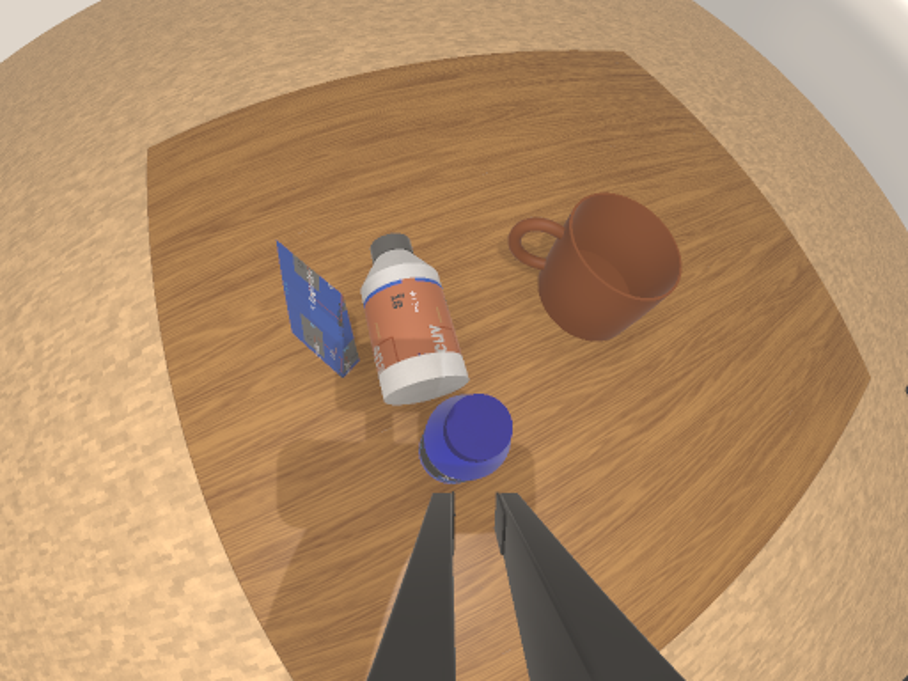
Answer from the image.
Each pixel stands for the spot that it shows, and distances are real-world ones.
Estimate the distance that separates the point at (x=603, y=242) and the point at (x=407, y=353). 8 inches
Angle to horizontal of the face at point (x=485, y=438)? 0 degrees
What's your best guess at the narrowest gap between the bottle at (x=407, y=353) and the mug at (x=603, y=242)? 2 inches
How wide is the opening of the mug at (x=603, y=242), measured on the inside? 3 inches
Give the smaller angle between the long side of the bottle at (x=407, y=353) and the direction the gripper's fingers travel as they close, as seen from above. 74 degrees
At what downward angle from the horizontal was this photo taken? 67 degrees
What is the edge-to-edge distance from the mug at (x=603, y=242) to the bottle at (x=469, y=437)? 4 inches
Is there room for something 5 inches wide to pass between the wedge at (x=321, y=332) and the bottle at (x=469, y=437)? No
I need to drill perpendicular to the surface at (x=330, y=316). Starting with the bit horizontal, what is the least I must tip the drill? 10 degrees
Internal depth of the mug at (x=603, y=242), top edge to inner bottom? 3 inches
